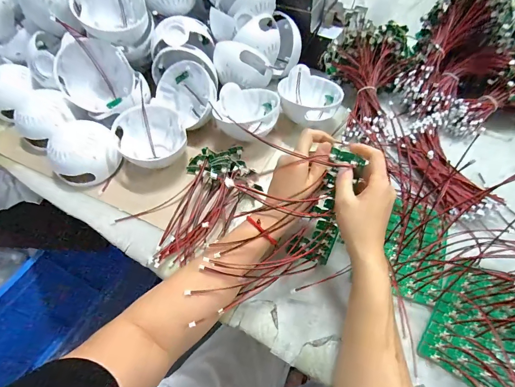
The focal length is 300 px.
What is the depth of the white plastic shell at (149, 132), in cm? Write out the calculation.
Edges: (111, 130), (185, 130)
Real size ≈ 12.6 cm
Size in the image = 185 - 111 = 74 px
Distance = focal length · real size / size in the image = 300 · 12.6 / 74 = 51.1 cm
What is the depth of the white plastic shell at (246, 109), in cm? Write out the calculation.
Edges: (212, 112), (280, 112)
Real size ≈ 12.4 cm
Size in the image = 280 - 212 = 68 px
Distance = focal length · real size / size in the image = 300 · 12.4 / 68 = 54.7 cm
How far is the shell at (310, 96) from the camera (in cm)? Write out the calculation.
Edges: (279, 82), (335, 114)
Real size ≈ 12.2 cm
Size in the image = √((335 - 279)² + (114 - 82)²) = 64 px
Distance = focal length · real size / size in the image = 300 · 12.2 / 64 = 57.2 cm
